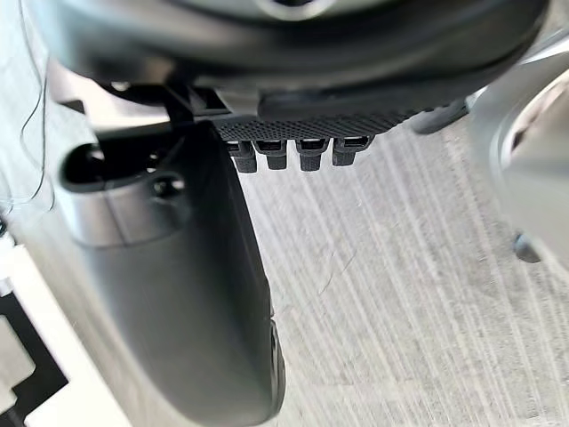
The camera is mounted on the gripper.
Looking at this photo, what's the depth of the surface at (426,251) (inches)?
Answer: 23.5 in.
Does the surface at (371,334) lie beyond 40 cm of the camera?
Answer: Yes.
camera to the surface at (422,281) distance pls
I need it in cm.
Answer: 62.2 cm.
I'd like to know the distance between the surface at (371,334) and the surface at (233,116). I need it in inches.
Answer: 30.1 in.
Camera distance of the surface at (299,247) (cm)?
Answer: 71.6 cm.
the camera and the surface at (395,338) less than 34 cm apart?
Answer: No.
